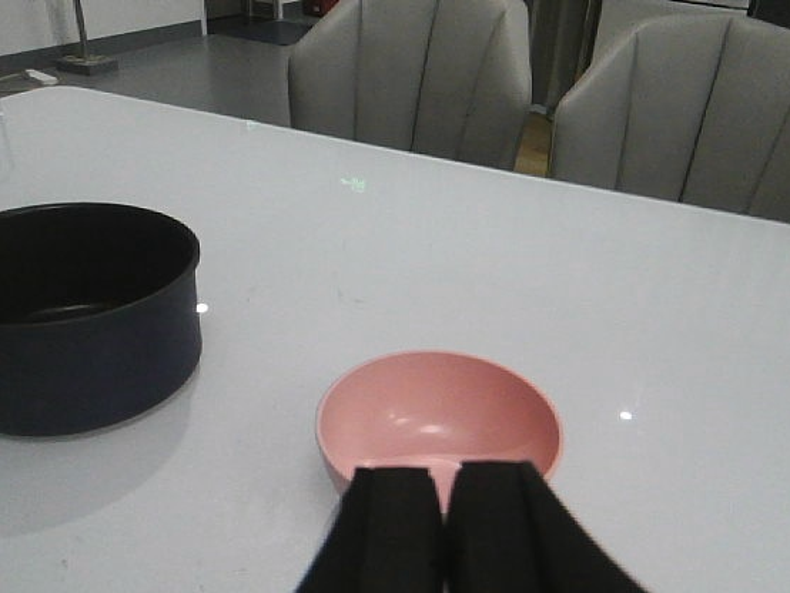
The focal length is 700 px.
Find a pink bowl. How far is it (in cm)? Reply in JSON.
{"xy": [421, 409], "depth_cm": 45.2}
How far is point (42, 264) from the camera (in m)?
0.517
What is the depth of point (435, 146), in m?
1.391
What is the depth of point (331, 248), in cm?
68.6
